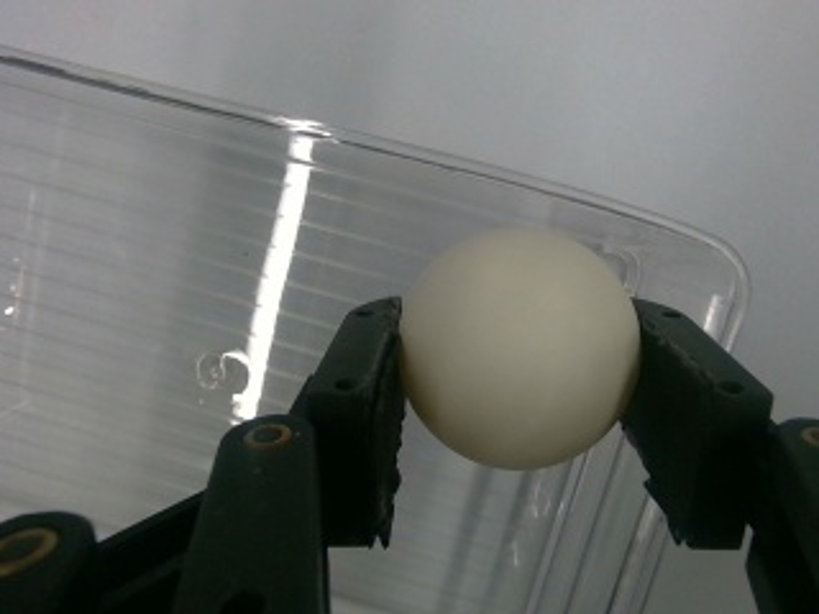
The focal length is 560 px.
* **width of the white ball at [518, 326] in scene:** 3.8 cm.
